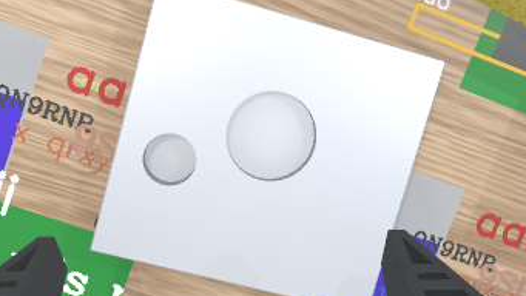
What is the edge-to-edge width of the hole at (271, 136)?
29 mm
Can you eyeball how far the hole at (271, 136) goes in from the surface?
4 mm
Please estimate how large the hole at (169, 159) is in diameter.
17 mm
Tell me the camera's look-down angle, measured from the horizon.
80°
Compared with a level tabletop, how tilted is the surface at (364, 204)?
0°
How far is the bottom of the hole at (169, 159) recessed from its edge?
6 mm
